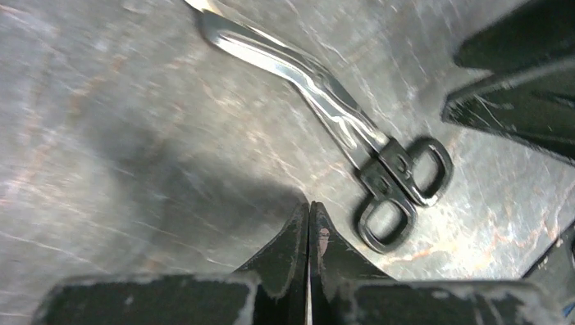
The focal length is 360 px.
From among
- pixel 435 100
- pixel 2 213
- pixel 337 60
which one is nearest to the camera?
pixel 2 213

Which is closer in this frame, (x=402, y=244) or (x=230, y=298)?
(x=230, y=298)

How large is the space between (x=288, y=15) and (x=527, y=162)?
0.572 feet

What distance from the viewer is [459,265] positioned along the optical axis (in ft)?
0.657

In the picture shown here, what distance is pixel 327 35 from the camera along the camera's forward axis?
0.142 metres

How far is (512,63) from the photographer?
15.4 cm

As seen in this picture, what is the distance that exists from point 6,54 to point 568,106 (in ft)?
0.589

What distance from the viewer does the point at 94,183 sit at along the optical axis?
0.396ft

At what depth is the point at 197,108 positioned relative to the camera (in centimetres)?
12.8

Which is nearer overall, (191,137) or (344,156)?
(191,137)

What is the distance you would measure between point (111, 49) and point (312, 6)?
73mm

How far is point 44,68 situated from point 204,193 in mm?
62

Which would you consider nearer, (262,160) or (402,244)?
(262,160)

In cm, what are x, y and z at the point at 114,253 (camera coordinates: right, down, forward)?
(-6.0, 3.2, 12.7)

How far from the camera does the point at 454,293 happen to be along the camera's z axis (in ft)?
0.104

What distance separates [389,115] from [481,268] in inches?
4.86

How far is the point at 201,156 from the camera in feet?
0.433

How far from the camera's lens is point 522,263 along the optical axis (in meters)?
0.226

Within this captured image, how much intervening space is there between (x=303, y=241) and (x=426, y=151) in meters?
0.100

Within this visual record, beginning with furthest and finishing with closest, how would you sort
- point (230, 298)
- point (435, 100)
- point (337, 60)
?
point (435, 100) > point (337, 60) > point (230, 298)

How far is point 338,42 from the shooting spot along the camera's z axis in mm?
144

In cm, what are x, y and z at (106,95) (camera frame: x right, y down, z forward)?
(-5.7, -2.1, 11.7)

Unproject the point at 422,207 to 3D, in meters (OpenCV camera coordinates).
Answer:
(0.071, 0.024, 0.180)
